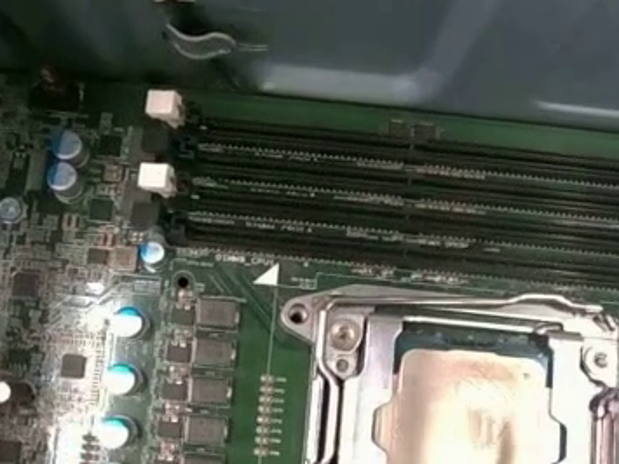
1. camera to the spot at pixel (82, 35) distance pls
0.182m
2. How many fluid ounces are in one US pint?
16 fluid ounces
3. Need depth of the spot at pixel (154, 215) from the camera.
0.173m
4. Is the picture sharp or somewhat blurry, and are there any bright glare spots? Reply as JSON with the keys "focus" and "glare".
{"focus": "somewhat blurry", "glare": true}
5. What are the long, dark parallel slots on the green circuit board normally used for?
They are normally used to hold memory modules and connect them to the board.
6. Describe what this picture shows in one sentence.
It shows a green computer motherboard with a row of long dark slots, a processor in a metal socket frame, and small electronic components on the left.
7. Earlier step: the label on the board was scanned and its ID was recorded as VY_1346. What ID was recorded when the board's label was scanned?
VY_1346
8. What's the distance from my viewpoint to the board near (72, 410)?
0.177m
